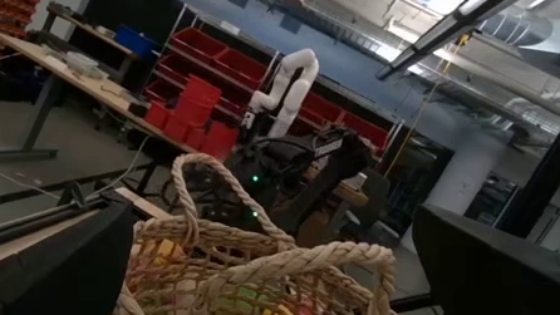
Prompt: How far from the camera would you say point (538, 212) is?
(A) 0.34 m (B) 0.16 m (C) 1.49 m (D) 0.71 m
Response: D

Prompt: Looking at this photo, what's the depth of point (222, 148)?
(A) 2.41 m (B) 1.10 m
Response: A

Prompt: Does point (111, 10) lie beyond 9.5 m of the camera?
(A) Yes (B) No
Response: B

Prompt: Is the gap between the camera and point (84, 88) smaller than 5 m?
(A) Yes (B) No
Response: A

